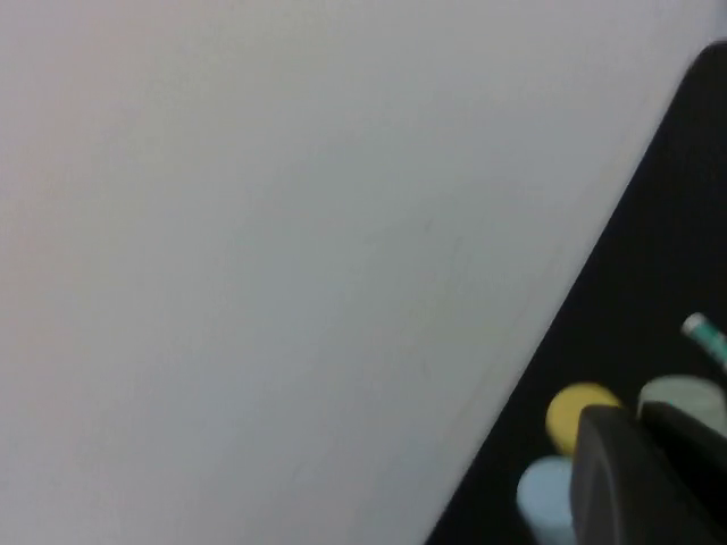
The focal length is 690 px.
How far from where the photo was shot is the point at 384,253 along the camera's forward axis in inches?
26.01

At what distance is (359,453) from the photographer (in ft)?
2.33

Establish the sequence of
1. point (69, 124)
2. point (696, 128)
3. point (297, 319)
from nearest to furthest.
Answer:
point (69, 124) → point (297, 319) → point (696, 128)

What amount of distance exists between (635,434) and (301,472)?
598 mm

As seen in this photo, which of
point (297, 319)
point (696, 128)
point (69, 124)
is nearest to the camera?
point (69, 124)

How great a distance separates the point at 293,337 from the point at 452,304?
0.651 ft

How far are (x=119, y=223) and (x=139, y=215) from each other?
1.5 cm

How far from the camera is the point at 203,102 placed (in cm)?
51.1

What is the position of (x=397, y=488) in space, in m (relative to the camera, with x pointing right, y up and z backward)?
(0.033, -0.229, -0.759)

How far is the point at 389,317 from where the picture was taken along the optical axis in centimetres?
68.8

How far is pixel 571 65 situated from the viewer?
0.76 meters

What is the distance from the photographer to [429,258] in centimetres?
70.0

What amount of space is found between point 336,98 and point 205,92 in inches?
4.64

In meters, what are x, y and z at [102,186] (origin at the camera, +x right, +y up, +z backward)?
(-0.184, 0.065, -0.484)

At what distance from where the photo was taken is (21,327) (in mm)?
478

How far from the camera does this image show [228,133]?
0.53 meters

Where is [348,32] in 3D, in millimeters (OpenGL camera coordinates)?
(-15, 203, -570)

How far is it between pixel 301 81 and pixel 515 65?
0.844 feet

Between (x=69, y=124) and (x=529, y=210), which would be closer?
(x=69, y=124)

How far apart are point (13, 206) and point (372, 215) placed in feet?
0.98

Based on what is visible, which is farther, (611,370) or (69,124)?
(611,370)

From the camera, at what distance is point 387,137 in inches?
24.61
